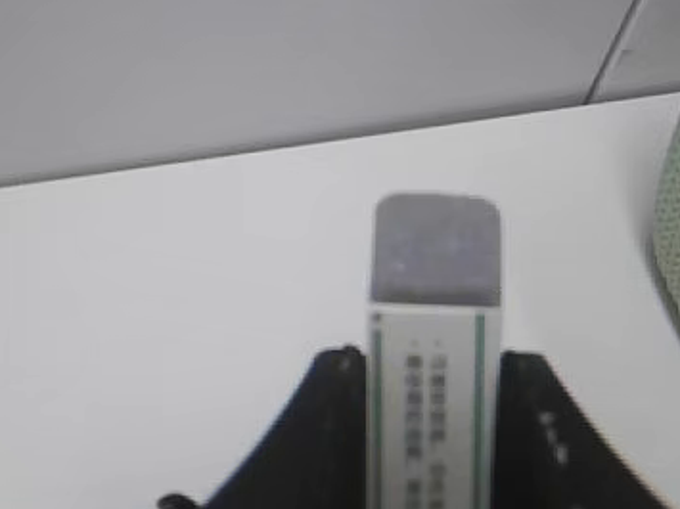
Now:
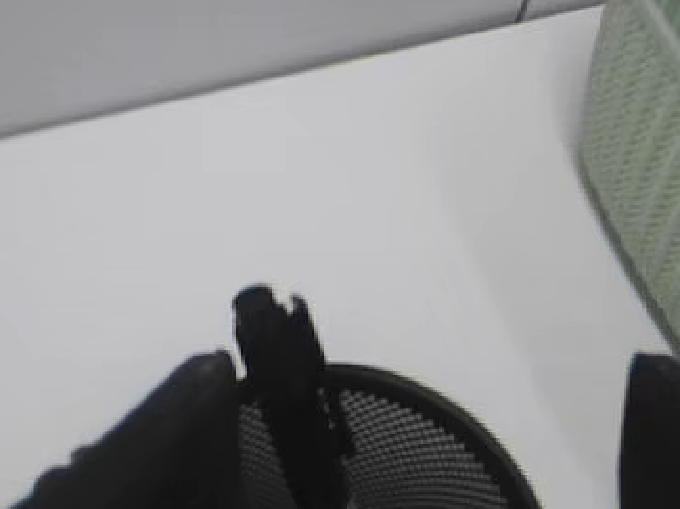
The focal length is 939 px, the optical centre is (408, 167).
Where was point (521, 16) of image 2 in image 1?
[590, 98]
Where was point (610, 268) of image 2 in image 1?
[679, 365]
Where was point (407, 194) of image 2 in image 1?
hidden
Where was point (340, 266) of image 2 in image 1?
hidden
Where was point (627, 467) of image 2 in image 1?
on the gripper
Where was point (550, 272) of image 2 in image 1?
[618, 364]
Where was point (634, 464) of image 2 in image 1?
on the gripper
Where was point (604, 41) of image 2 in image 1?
out of view
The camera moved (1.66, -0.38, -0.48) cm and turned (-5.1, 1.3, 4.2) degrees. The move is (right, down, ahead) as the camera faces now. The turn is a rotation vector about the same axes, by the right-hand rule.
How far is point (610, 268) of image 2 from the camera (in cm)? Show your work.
Match in image 1: (679, 365)
Lens distortion: small
Without the rotation = (679, 365) rotated by (5.1, -1.3, -4.2) degrees = (663, 259)
Shift in x = 663 - 610 = 53 px
Pixels from centre = 663 - 408 = 255 px
Depth = (focal length * move right - pixels from centre * move ahead) / shift = (939 * 1.66 - 255 * (-0.48)) / 53 = (1558.74 - (-122.4)) / 53 = 1681.14 / 53 = 31.7 cm
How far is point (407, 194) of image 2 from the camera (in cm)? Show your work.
Match in image 1: hidden, so can't triangulate
Depth: about 32.2 cm
